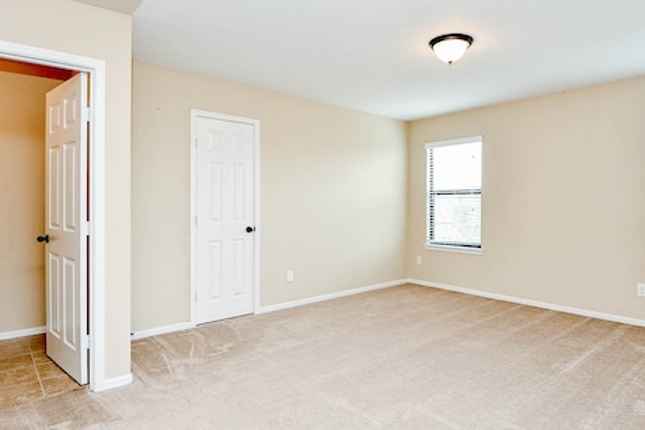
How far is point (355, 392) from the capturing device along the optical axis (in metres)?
2.76

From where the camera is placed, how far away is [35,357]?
3500 mm

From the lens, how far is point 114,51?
287 cm

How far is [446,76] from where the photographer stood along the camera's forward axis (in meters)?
4.12

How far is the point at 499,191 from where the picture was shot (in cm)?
523

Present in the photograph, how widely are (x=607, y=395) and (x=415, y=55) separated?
9.62ft

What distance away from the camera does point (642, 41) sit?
3.12 metres

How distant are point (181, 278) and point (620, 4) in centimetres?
423

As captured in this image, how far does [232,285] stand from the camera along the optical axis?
4.59 meters

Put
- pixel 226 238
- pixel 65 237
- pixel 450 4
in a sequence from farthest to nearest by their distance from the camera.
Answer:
pixel 226 238, pixel 65 237, pixel 450 4

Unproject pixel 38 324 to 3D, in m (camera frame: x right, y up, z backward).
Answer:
(-2.70, -1.04, -4.14)

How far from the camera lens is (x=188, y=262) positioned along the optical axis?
14.1 feet

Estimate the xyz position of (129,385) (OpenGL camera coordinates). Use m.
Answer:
(-1.31, -1.17, -2.93)

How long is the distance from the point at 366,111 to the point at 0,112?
4.04m

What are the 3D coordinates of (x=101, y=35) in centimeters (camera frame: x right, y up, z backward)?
(-147, 120, -284)

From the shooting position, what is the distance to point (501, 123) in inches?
204

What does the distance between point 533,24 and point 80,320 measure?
3795 millimetres

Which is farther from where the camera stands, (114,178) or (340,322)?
(340,322)

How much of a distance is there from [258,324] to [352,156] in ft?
8.51

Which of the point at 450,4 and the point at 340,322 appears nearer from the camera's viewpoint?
the point at 450,4

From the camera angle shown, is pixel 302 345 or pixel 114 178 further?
pixel 302 345

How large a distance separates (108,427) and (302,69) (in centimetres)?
322

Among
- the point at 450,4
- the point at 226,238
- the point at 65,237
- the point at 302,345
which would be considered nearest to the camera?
the point at 450,4
